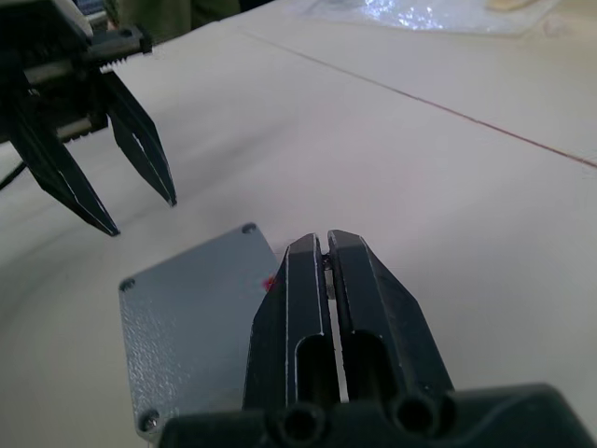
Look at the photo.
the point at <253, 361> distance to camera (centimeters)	6.3
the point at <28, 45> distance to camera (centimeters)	14.2
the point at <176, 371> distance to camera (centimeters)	12.0
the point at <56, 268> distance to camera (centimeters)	24.7
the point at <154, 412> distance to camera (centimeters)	11.2
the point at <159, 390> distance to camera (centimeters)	11.8
